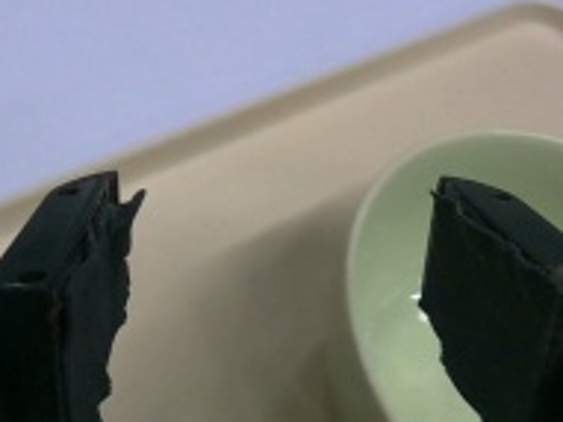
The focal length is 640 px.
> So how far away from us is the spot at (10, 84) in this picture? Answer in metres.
Maybe 0.240 metres.
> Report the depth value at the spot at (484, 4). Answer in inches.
That's 13.9 inches.
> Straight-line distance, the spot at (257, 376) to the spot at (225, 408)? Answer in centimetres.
Around 1.5 centimetres.
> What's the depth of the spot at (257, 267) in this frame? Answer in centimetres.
About 22.0 centimetres from the camera.
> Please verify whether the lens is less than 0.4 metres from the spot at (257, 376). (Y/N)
Y
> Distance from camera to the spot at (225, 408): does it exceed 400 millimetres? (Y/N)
N
